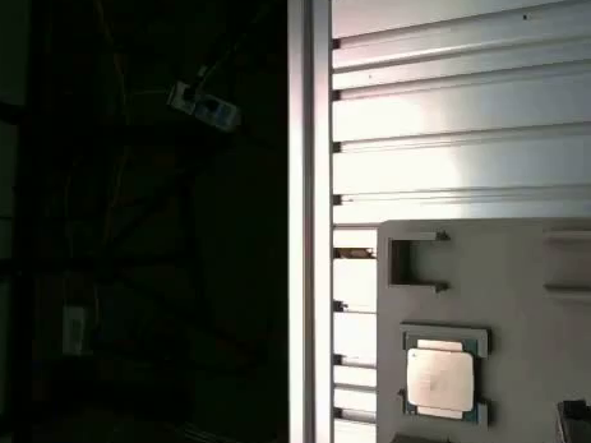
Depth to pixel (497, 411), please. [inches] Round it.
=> Close to 12 inches.
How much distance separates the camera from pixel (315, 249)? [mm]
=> About 355 millimetres from the camera.
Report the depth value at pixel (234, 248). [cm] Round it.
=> It's about 132 centimetres away.
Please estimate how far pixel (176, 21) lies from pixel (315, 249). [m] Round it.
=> I'd say 1.25 metres.
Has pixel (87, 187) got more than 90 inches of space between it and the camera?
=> nope
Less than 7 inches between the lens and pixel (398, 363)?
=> nope
